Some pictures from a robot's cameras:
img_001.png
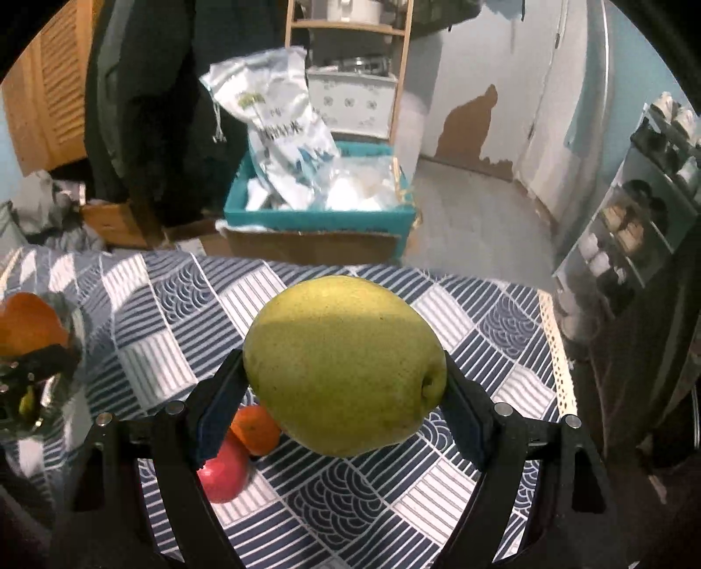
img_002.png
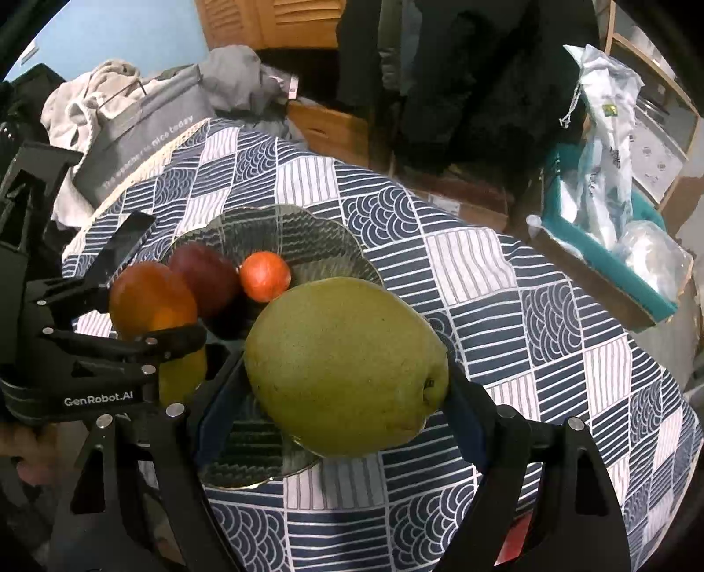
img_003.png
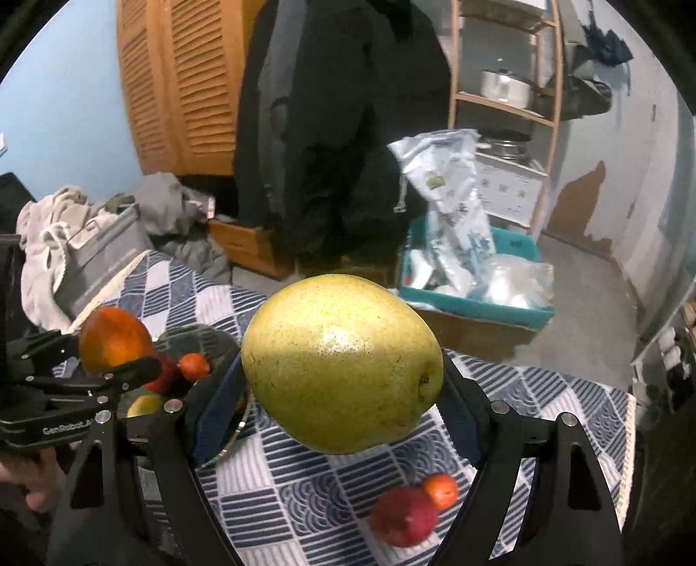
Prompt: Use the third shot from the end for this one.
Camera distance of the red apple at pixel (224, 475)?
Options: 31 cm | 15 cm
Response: 15 cm

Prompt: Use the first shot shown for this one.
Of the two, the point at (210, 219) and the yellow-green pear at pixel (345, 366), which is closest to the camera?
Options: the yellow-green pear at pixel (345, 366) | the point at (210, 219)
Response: the yellow-green pear at pixel (345, 366)

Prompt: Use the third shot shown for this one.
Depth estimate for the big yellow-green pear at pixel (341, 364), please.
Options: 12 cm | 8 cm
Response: 8 cm

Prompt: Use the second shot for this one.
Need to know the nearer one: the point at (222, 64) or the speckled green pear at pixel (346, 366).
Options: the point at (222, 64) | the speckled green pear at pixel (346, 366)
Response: the speckled green pear at pixel (346, 366)

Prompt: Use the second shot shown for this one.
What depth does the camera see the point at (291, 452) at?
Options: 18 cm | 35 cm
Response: 18 cm

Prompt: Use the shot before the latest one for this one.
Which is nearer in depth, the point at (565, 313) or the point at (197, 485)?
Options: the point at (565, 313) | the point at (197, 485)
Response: the point at (197, 485)

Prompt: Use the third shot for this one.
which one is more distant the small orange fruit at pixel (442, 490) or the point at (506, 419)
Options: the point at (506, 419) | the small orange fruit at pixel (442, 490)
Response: the small orange fruit at pixel (442, 490)

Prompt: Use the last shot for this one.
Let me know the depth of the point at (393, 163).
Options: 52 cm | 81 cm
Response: 52 cm

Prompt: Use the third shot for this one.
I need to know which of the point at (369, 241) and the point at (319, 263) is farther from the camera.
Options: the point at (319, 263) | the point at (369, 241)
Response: the point at (319, 263)

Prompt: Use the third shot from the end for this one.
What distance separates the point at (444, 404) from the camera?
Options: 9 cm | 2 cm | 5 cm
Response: 9 cm

